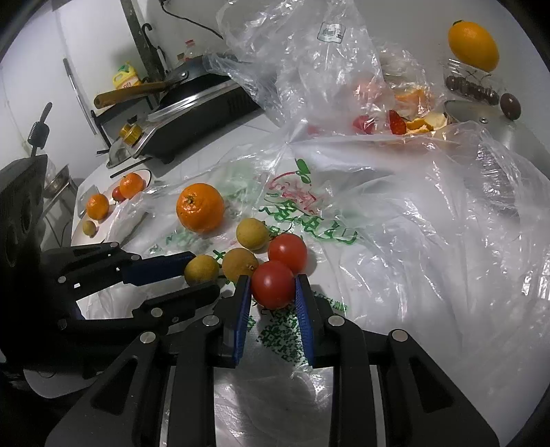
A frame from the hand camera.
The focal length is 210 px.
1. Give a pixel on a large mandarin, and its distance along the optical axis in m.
(200, 207), 0.17 m
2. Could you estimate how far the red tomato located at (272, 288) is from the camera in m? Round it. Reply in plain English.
The distance from the camera to the red tomato located at (272, 288) comes out to 0.11 m.
